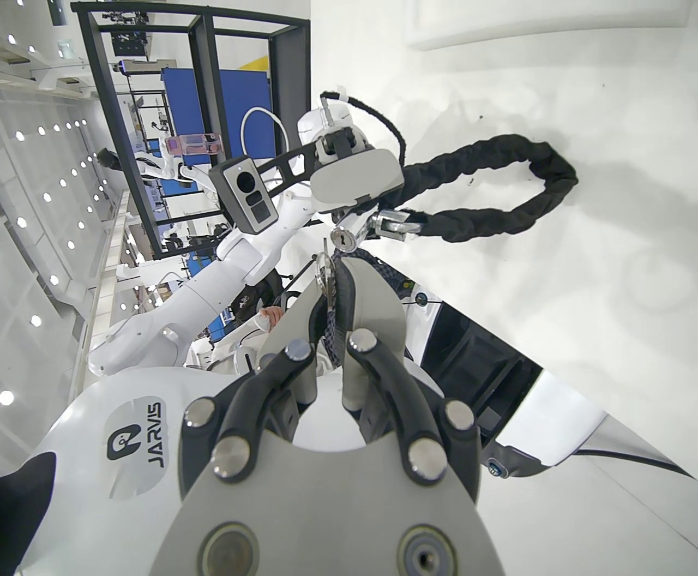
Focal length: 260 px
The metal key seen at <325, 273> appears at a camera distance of 119 mm.
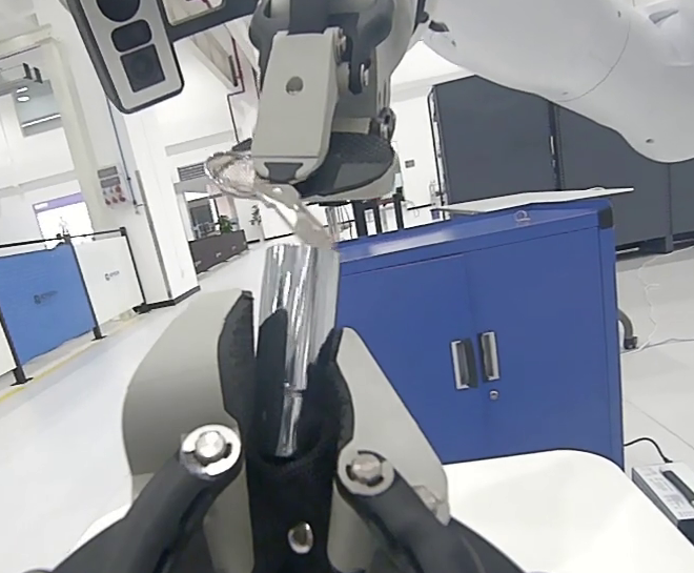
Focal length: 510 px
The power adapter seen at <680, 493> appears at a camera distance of 1251 mm.
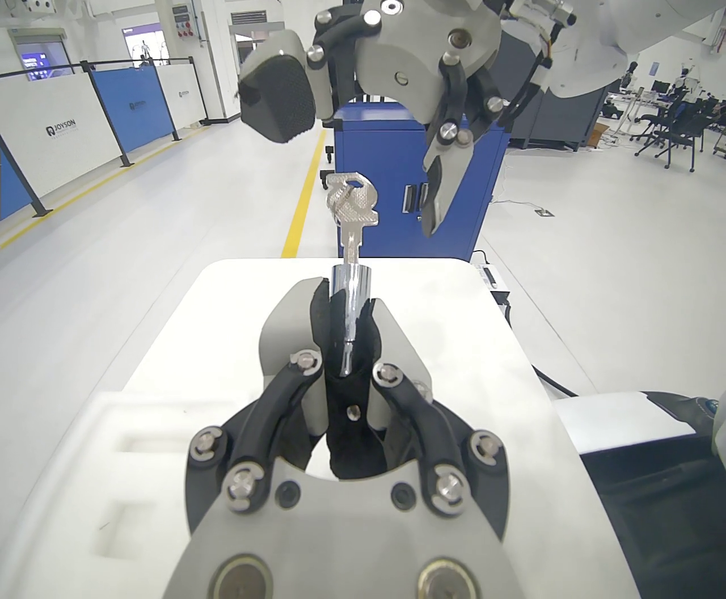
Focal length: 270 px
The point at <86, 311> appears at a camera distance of 1390 mm.
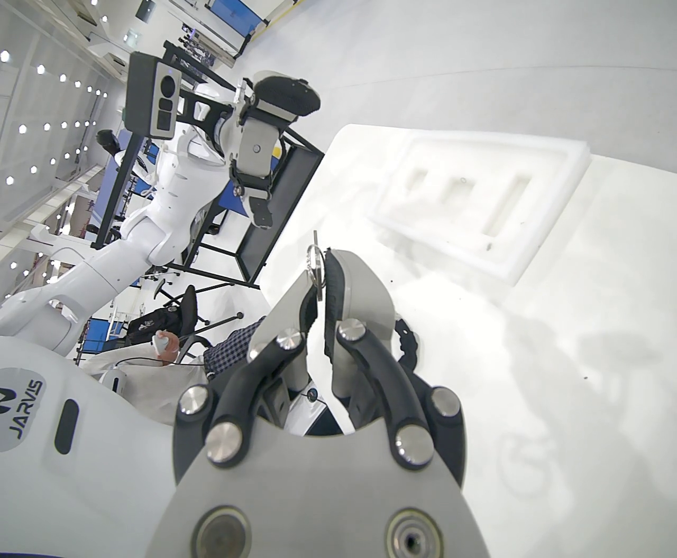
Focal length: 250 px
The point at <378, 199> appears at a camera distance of 545 mm.
